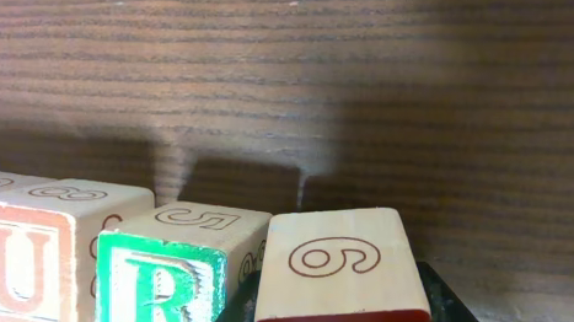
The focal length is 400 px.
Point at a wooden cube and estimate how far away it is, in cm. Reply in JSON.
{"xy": [342, 321], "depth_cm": 6.7}
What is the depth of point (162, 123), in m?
0.111
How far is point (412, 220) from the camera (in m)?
0.102
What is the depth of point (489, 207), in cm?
9.9
